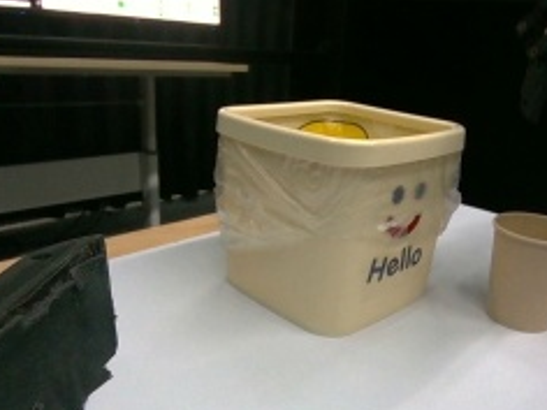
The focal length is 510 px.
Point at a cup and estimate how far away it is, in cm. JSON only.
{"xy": [536, 269], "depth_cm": 37.7}
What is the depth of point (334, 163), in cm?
32.3
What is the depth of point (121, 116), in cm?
203.5
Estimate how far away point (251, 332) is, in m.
0.376
